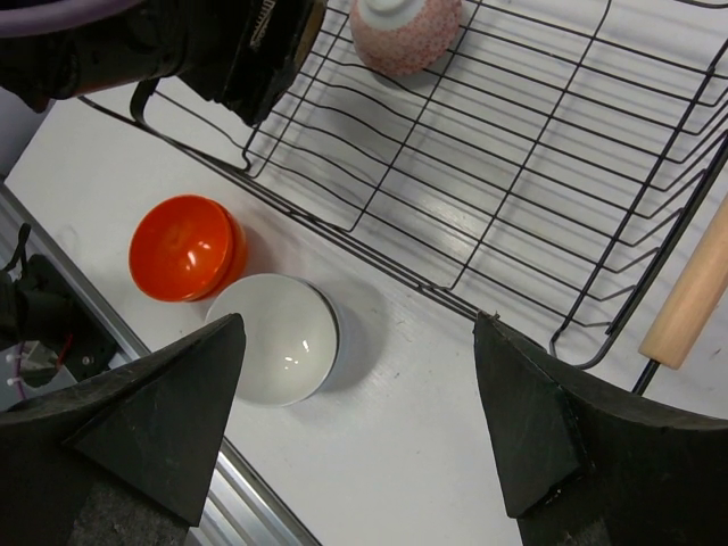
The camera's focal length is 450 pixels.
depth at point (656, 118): 392 millimeters
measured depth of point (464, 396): 419 millimeters
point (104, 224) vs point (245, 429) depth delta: 106 millimeters
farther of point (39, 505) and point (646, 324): point (646, 324)
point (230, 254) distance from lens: 444 millimeters
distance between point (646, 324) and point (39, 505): 424 millimeters
